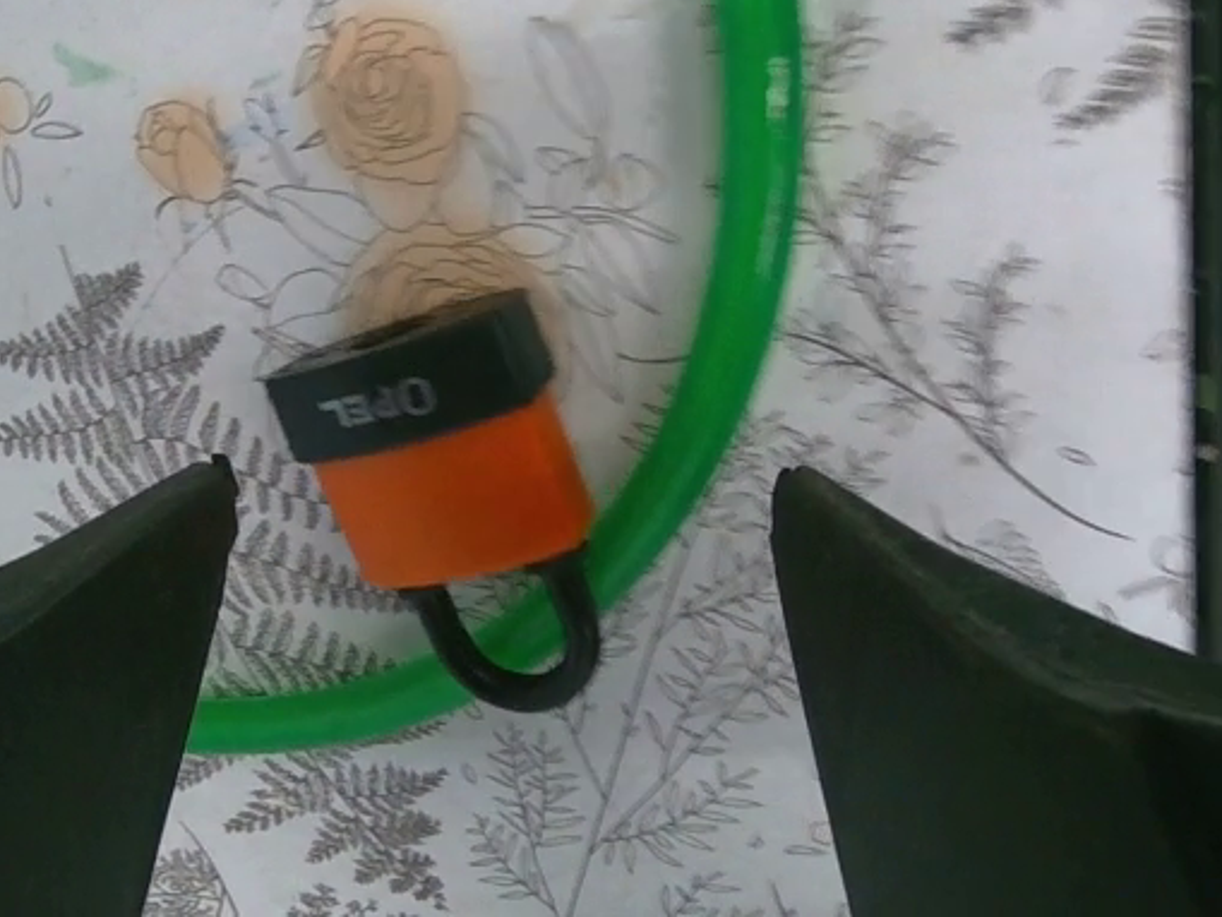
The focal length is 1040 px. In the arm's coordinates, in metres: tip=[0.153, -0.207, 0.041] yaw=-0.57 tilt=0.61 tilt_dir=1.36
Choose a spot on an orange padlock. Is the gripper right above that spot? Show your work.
Orange padlock: at (457, 488)
Spot straight below the gripper: (526, 445)
Gap right in the image ≈ -0.011 m
Gap up in the image ≈ -0.007 m
Image right, in the arm's axes = (cos(yaw), sin(yaw)) = (cos(-0.57), sin(-0.57)) = (0.842, -0.540)
Image up, in the arm's axes = (-sin(yaw), cos(yaw)) = (0.540, 0.842)
Move = gap right × image right + gap up × image up = -0.011 × (0.842, -0.540) + (-0.007) × (0.540, 0.842) = (-0.013, 0.000) m
Goal = tip + move = (0.153, -0.207) + (-0.013, 0.000) = (0.140, -0.207) m
Length of the move = √((-0.013)² + 0.000²) = 0.013 m
Lined up (within 0.02 m)? 0.013 < 0.02, so yes
